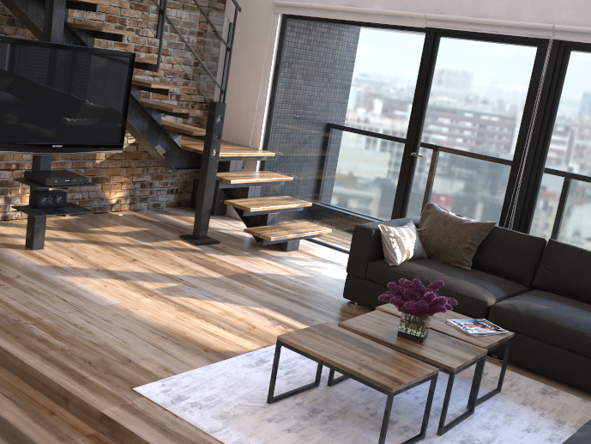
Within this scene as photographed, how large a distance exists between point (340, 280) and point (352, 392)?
212 centimetres

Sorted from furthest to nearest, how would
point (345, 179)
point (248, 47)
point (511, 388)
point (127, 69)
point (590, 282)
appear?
1. point (248, 47)
2. point (345, 179)
3. point (127, 69)
4. point (590, 282)
5. point (511, 388)

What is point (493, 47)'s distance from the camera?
238 inches

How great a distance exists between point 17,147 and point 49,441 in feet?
8.10

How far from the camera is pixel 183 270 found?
5.64 metres

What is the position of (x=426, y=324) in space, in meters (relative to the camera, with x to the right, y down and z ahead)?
(0.65, 0.51, 3.85)

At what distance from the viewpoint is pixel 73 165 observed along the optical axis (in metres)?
6.58

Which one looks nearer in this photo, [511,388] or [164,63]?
[511,388]

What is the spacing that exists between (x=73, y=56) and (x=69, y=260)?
57.0 inches

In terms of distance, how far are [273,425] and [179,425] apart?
0.43 metres

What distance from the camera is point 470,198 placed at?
20.5ft

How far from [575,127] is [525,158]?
1.33ft

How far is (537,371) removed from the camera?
467 cm

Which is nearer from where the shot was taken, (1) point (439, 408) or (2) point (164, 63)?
(1) point (439, 408)

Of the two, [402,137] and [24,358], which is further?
[402,137]

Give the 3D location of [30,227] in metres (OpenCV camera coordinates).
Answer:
(-1.95, 0.04, 5.50)

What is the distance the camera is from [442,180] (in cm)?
639

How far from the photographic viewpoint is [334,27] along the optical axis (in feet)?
22.6

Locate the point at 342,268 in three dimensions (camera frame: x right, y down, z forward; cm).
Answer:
(39, 39, 643)

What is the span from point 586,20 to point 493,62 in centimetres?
75

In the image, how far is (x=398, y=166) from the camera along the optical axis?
6.60m

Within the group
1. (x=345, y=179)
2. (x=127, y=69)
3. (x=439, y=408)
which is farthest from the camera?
(x=345, y=179)

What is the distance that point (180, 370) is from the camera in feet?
12.8
